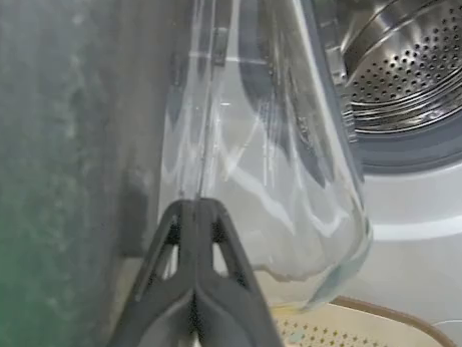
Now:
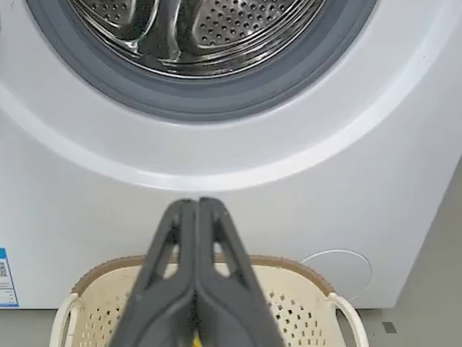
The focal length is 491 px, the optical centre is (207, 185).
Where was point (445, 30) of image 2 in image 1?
out of view
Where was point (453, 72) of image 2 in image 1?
out of view
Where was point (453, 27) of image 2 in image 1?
out of view
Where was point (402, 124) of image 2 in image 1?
out of view
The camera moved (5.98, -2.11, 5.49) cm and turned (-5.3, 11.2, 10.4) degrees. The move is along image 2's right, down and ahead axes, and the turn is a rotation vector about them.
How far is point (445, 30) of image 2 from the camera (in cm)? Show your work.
Same point in image 1: out of view, so can't triangulate
Estimated depth: about 46.9 cm
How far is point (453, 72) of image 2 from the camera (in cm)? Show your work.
Same point in image 1: out of view, so can't triangulate
Estimated depth: about 48.7 cm
